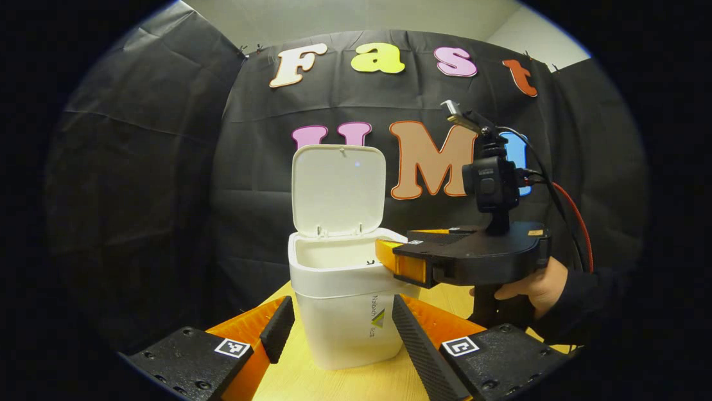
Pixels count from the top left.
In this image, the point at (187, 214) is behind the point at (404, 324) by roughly 20.4 in.
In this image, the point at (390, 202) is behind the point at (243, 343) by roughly 25.2 in.
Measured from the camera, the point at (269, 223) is 31.0 in away.
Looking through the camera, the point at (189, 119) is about 21.8 in away.
